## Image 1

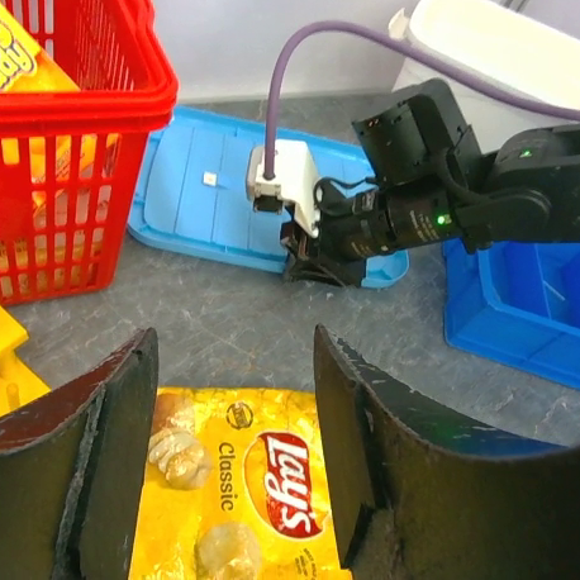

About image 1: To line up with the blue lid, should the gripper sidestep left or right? left
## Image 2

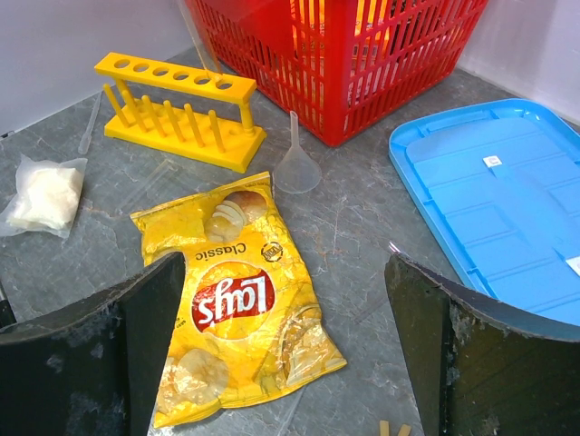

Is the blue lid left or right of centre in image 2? right
